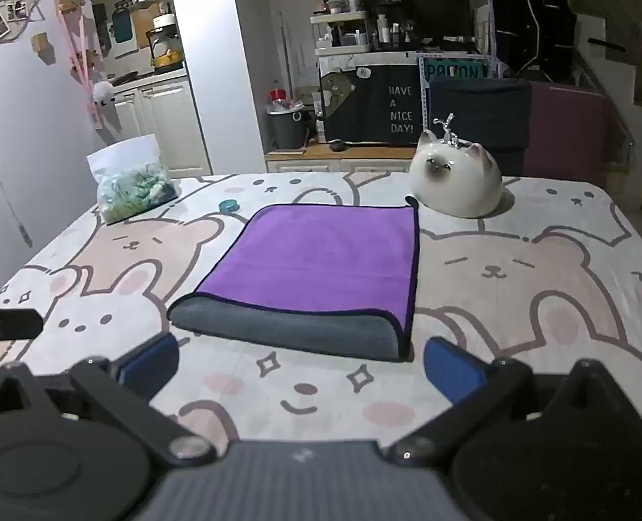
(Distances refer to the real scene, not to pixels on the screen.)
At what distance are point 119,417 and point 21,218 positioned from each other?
3.962 feet

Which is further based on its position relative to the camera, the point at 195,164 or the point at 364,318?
the point at 195,164

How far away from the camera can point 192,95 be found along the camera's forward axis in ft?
7.509

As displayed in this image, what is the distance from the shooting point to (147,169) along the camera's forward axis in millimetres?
773

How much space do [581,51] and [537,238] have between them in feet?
6.021

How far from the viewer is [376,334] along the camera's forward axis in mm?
401

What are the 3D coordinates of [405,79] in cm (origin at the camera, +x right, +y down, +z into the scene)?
(50.0, -104.8, 200.3)

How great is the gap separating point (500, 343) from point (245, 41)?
2.270 metres

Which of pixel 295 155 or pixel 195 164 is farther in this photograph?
pixel 195 164

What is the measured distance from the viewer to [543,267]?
0.479 meters

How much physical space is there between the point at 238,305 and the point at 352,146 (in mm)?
2052

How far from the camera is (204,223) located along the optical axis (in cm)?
69.7

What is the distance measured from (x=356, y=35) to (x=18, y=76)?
5.961 ft

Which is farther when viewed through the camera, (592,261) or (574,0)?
(574,0)

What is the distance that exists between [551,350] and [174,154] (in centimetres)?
277.9

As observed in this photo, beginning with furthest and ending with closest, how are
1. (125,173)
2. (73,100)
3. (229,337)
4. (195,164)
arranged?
(195,164) > (73,100) > (125,173) > (229,337)

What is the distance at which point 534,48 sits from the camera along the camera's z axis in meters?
1.564

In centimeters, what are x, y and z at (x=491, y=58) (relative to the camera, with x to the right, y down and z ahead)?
(95.4, -110.5, 173.4)

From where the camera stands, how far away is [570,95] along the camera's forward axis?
4.944 feet

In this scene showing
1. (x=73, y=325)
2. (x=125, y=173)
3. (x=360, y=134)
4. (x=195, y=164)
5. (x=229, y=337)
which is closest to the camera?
(x=229, y=337)

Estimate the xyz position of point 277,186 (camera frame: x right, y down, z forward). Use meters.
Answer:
(-0.091, -0.156, 0.789)

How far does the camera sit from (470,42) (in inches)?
77.59

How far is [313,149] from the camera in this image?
2.415m
